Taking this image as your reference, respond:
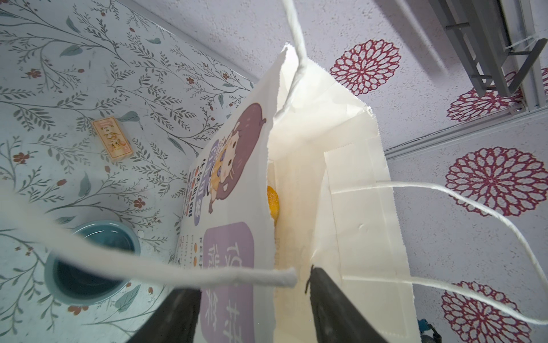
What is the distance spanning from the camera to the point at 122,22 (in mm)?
349

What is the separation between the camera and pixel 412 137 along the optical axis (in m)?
0.750

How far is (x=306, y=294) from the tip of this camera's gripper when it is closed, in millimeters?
137

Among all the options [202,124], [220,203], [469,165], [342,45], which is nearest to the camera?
[220,203]

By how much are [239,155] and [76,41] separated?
14.33 inches

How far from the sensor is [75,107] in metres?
0.277

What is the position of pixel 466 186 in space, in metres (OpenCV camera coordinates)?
(0.696, 0.051, 0.635)

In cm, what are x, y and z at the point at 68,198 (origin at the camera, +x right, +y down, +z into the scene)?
(-24.6, 3.5, 24.8)

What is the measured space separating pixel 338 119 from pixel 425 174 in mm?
779

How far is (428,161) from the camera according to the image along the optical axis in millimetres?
736

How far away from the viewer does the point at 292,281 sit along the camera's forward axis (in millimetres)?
79

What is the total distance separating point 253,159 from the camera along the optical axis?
0.114m

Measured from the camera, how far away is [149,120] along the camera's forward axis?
0.330m

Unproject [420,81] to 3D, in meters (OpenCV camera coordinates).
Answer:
(0.450, -0.229, 0.526)

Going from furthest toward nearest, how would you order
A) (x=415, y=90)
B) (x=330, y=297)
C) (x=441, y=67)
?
1. (x=415, y=90)
2. (x=441, y=67)
3. (x=330, y=297)

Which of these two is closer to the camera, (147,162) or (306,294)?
(306,294)

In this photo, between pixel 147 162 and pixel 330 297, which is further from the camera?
pixel 147 162

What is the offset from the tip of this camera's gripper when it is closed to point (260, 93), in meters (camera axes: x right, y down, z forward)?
(0.003, -0.102, 0.043)

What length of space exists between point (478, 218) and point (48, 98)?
1.061 m

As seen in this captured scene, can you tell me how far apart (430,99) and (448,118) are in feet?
0.467

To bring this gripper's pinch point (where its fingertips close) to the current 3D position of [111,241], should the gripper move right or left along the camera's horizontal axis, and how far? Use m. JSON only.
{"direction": "left", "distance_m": 0.191}

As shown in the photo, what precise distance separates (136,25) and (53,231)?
1.153 ft

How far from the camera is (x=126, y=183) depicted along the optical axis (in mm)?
288

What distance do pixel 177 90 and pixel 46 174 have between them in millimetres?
230

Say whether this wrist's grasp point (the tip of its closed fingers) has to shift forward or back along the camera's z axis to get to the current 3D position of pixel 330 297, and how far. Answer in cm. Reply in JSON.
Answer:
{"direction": "back", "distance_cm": 2.5}

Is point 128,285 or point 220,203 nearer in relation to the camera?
point 220,203

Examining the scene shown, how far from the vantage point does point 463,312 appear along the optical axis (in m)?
0.577
